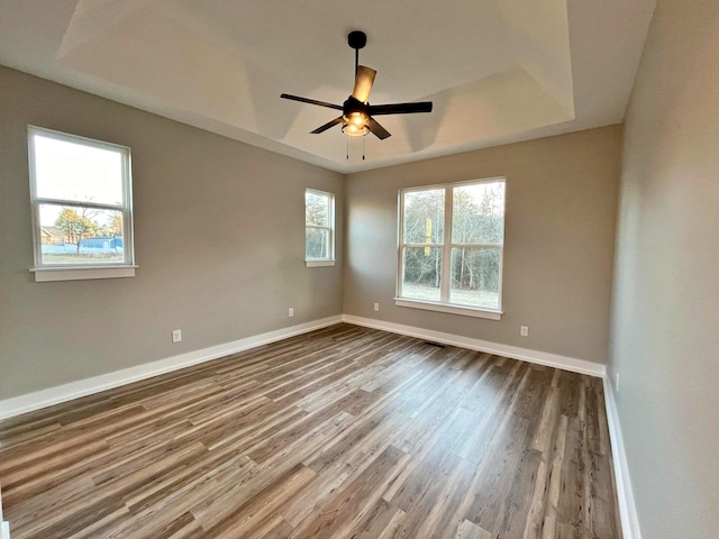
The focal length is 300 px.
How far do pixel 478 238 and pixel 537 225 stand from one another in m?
0.72

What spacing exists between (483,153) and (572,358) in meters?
2.71

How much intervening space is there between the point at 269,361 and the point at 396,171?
332 centimetres

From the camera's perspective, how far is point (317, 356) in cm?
375

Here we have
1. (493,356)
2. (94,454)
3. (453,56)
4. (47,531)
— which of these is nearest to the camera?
(47,531)

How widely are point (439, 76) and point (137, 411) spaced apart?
4.00 m

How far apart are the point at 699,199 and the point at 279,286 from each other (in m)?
4.16

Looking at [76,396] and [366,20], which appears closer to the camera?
[366,20]

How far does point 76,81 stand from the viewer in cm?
247

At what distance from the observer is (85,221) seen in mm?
2725

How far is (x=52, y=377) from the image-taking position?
8.44ft

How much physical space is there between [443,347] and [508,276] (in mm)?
1268

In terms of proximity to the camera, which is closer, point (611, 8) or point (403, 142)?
point (611, 8)

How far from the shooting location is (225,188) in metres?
3.69

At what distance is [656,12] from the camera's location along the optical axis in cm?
158

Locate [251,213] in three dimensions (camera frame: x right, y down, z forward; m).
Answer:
(-1.43, -0.73, 3.98)

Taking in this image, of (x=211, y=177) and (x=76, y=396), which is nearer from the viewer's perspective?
(x=76, y=396)

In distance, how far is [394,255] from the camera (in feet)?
16.0

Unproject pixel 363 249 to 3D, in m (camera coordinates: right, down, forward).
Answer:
(0.07, -0.34, 5.23)

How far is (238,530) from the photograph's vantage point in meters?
1.46

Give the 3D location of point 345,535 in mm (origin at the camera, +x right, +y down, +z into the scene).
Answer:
(-67, 1269, 1442)

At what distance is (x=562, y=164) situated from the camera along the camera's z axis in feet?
11.2

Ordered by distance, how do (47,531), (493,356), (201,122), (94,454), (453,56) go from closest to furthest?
(47,531), (94,454), (453,56), (201,122), (493,356)
